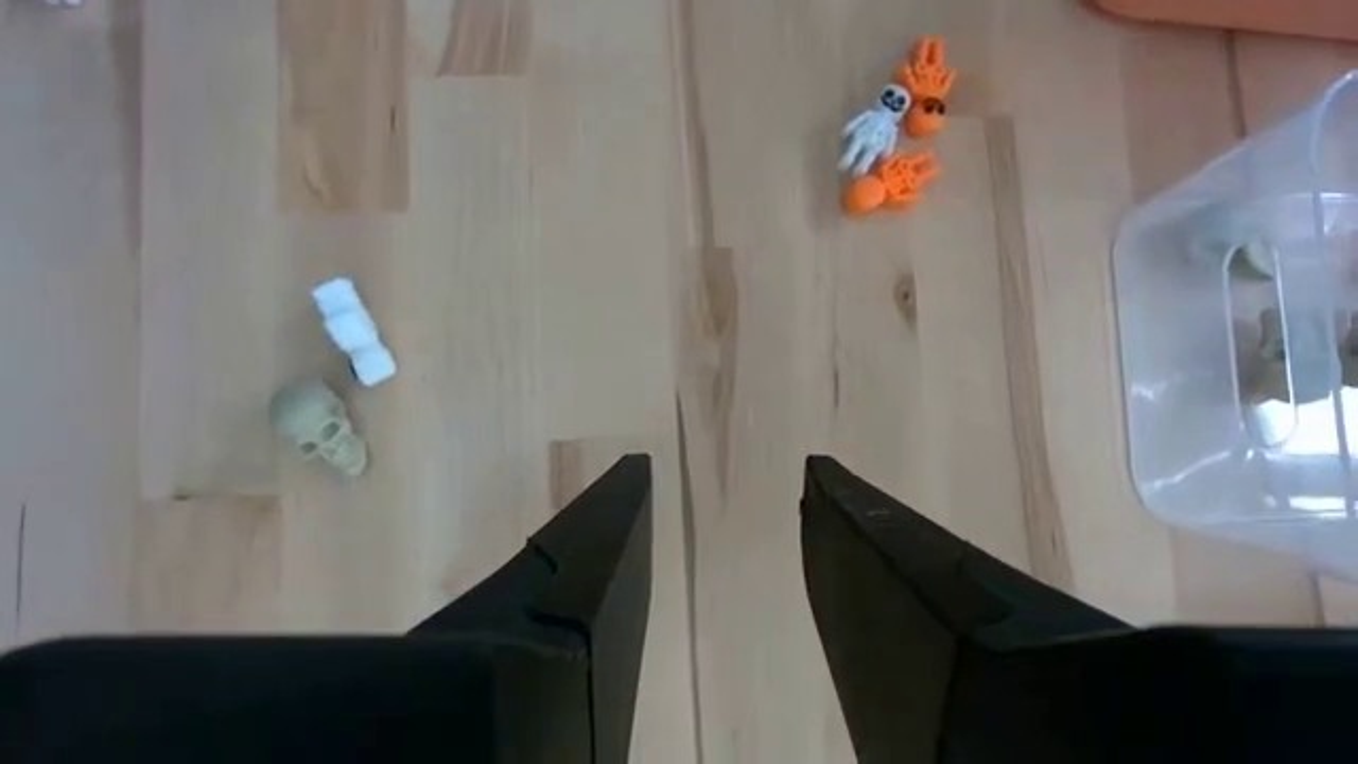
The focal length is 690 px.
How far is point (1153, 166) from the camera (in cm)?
25.8
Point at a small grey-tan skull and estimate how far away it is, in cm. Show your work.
Pixel: (308, 414)
Edges: (283, 390), (362, 469)
Size in pixels = √((362 - 283)² + (469 - 390)²) = 112 px
Actual size ≈ 3.4 cm
Depth = focal length · actual size / size in pixels = 690 · 3.4 / 112 = 20.9 cm
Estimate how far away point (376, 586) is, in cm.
22.3
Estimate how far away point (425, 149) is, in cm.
23.6
